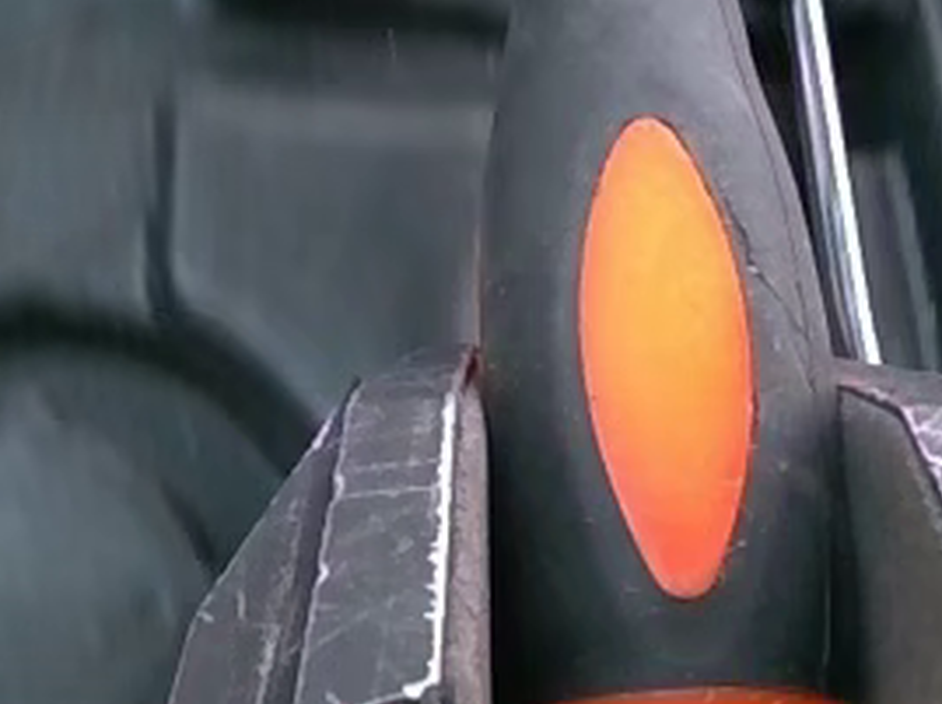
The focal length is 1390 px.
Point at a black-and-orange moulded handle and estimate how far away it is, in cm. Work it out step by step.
Pixel: (628, 313)
Edges: (482, 292), (815, 276)
Span in pixels = √((815 − 482)² + (292 − 276)²) = 333 px
Physical span ≈ 2.2 cm
Distance = focal length × physical span ÷ span in pixels = 1390 × 2.2 ÷ 333 = 9.2 cm
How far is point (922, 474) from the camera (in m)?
0.08
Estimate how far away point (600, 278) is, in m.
0.09
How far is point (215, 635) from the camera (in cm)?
6.7
